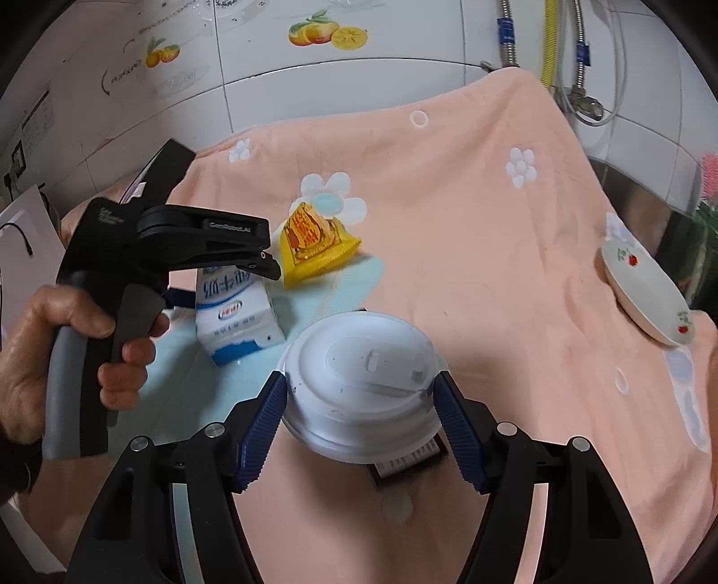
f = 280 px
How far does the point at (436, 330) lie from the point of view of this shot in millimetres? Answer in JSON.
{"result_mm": 215}
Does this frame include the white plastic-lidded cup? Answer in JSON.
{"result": true}
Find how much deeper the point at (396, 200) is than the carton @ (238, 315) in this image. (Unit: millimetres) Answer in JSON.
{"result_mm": 134}
